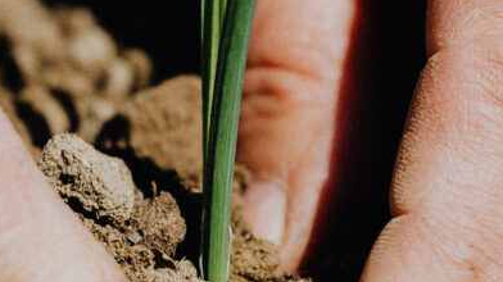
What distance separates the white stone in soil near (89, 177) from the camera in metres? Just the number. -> 0.239
